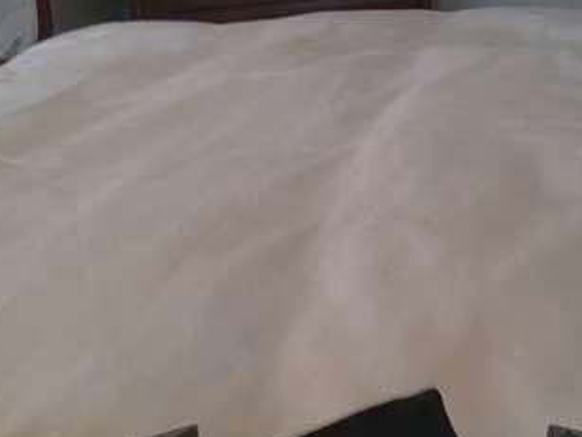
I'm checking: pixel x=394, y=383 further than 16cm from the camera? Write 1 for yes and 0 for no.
1

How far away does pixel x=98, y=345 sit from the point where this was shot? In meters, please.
About 0.353m.

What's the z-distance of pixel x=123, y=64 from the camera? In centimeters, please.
About 97.0cm.

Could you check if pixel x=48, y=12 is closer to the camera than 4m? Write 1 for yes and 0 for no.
1

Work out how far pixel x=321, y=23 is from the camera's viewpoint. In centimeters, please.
About 113.2cm.

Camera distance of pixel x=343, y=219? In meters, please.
About 0.446m.

